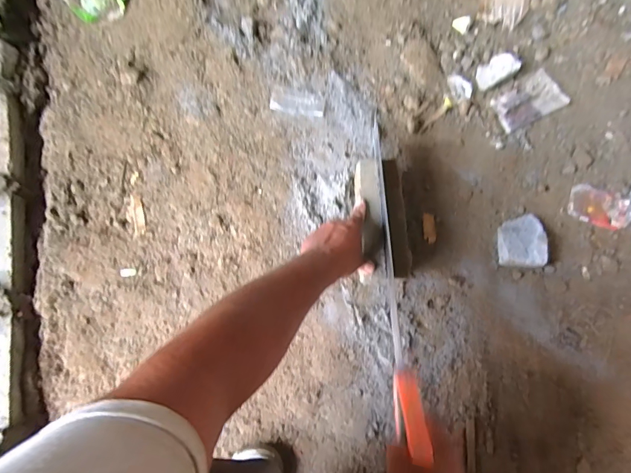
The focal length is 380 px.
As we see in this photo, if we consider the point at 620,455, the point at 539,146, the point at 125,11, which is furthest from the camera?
the point at 125,11

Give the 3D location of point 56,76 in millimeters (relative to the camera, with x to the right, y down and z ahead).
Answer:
(-532, -330, 867)

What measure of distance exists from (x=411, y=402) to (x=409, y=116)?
528 millimetres

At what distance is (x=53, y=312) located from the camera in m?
0.732

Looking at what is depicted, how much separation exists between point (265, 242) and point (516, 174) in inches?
19.37

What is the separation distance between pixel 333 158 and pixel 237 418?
476 millimetres

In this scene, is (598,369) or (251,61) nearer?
(598,369)

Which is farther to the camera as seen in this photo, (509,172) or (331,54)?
(331,54)

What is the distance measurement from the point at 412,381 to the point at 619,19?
2.964 ft

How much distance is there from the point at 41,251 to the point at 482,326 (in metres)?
0.823

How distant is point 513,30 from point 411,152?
14.71 inches

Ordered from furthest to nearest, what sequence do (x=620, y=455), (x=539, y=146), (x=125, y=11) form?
1. (x=125, y=11)
2. (x=539, y=146)
3. (x=620, y=455)

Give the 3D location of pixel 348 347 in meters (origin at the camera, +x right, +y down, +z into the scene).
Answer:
(0.058, 0.183, 0.626)

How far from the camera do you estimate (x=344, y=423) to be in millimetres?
605

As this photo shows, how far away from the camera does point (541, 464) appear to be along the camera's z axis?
1.880 feet

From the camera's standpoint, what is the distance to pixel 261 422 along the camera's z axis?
62.9cm

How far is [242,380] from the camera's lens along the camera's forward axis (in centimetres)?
31.0

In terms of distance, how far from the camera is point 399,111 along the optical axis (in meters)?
0.739

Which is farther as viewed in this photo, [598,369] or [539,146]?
[539,146]

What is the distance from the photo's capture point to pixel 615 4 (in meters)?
0.788

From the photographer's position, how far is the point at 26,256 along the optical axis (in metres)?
0.786

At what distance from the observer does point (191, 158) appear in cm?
75.2

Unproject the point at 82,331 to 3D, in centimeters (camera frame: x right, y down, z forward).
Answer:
(-39.5, 16.4, 69.8)
